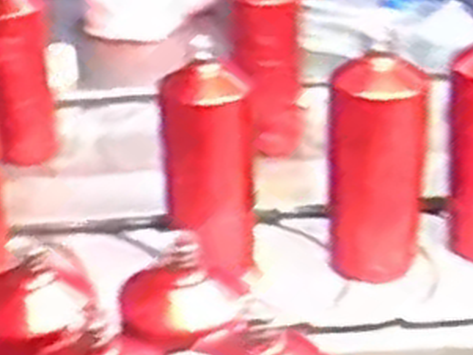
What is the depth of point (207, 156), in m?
0.90
